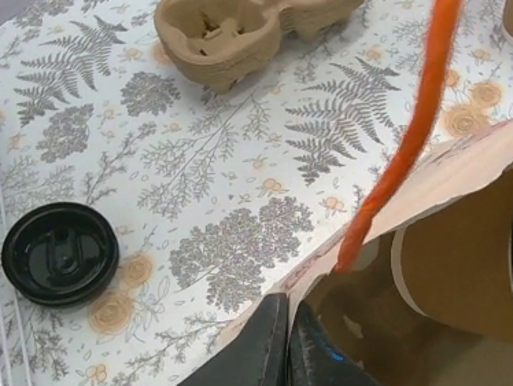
Prompt: I'm curious how wide the black lid located at (61, 253) is. In inches, please. Answer in JSON.
Response: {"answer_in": 3.6}

Prompt: Can you tell me which is farther away, the brown cup carrier located at (222, 26) or the black lid located at (61, 253)? Answer in JSON.
Response: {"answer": "brown cup carrier"}

